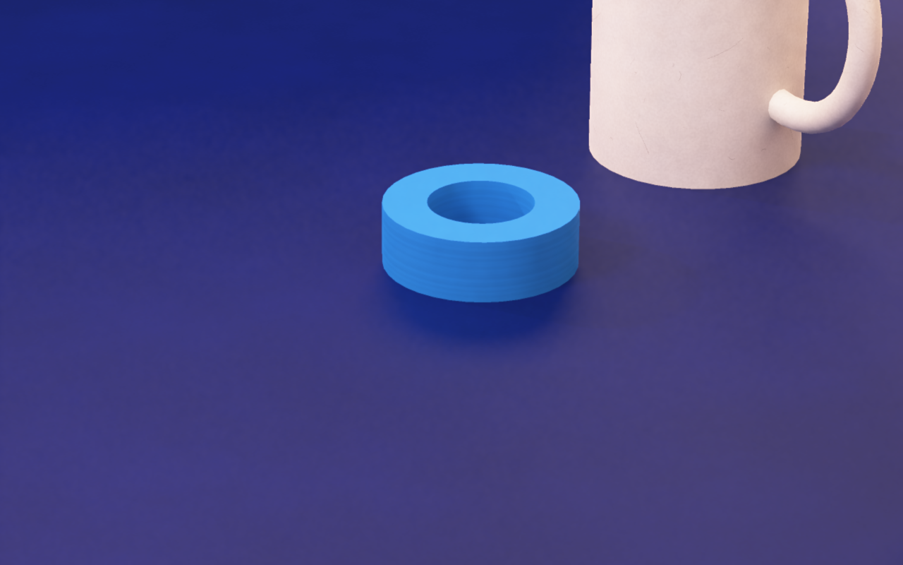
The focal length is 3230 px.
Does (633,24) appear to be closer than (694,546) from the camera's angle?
No

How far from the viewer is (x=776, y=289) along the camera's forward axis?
94.5 centimetres

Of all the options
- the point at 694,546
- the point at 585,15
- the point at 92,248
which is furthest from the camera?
the point at 585,15

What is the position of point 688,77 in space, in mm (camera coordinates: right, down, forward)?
(73, -63, 997)

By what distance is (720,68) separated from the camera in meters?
0.995

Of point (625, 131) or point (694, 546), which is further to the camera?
point (625, 131)

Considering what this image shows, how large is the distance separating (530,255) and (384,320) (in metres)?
0.047

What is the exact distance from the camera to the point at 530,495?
830mm

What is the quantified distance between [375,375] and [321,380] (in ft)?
0.050

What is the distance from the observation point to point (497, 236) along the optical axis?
931mm

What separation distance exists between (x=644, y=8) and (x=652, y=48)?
0.51 inches

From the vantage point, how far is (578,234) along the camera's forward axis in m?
0.953

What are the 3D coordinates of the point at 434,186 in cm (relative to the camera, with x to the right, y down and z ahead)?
(-0.5, -2.9, 96.5)

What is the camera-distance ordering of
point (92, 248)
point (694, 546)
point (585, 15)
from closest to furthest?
point (694, 546) < point (92, 248) < point (585, 15)

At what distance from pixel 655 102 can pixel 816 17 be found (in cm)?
16.9

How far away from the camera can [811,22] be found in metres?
1.149

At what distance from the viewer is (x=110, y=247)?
0.969m

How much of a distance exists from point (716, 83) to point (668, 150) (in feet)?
0.089

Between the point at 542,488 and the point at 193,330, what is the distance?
0.134 meters

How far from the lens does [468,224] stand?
939 millimetres

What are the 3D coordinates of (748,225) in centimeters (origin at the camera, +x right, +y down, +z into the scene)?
(9.1, -1.7, 98.7)

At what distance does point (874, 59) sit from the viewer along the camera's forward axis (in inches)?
38.44
